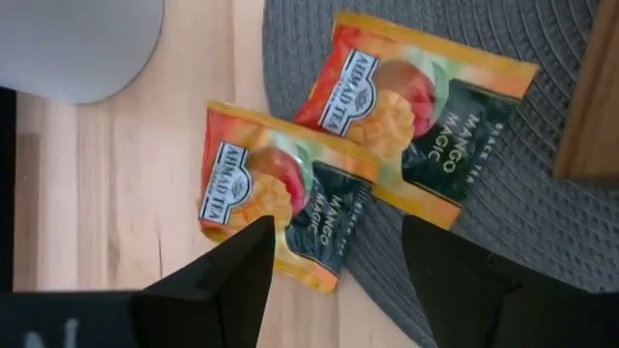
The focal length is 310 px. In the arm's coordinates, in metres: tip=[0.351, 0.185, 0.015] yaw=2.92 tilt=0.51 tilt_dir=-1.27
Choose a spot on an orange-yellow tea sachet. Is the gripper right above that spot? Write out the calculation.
Orange-yellow tea sachet: pixel (286, 172)
Spot straight below the gripper: (347, 228)
Offset right in the picture ≈ -0.022 m
Offset up in the picture ≈ 0.022 m
Picture right, in the arm's axes = (cos(yaw), sin(yaw)) = (cos(2.92), sin(2.92)) = (-0.976, 0.220)
Picture up, in the arm's axes = (-sin(yaw), cos(yaw)) = (-0.220, -0.976)
Move = offset right × picture right + offset up × picture up = -0.022 × (-0.976, 0.220) + 0.022 × (-0.220, -0.976) = (0.017, -0.026) m
Goal = tip + move = (0.351, 0.185) + (0.017, -0.026) = (0.368, 0.159) m
Distance to move = √(0.017² + (-0.026)²) = 0.031 m
Lined up (within 0.02 m)? 0.031 ≥ 0.02, so no
